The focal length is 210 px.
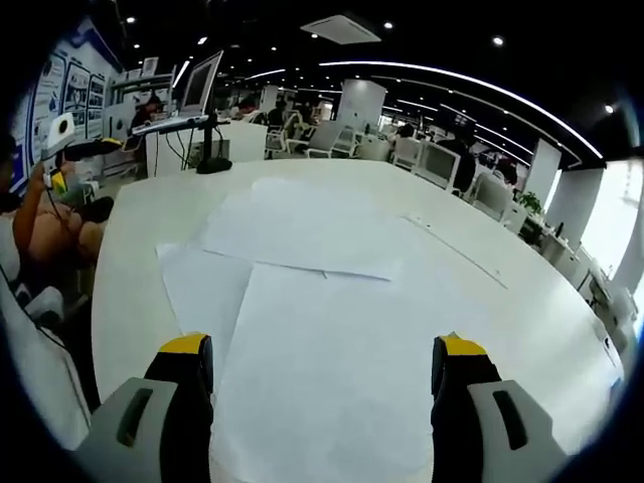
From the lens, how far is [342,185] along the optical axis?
0.539m

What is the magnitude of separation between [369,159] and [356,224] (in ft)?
11.008

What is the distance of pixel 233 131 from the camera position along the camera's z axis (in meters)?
1.678

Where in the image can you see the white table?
[131,301]

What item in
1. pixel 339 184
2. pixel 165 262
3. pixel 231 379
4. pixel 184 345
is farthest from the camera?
pixel 339 184

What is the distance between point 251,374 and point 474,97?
573.5cm

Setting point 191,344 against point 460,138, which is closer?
point 191,344

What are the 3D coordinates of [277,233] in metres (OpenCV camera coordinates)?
(-0.065, -0.015, 0.299)

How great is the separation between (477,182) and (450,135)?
0.978m

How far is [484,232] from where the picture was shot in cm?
50.8

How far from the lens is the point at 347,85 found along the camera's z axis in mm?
4381

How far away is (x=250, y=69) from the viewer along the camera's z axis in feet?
13.307

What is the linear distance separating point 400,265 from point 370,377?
180 mm

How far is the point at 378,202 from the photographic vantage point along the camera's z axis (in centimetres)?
48.6

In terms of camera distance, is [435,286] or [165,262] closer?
[165,262]

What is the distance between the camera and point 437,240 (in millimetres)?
384

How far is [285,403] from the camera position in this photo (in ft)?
0.398

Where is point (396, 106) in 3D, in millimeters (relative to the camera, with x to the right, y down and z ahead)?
(2037, -3766, 4630)
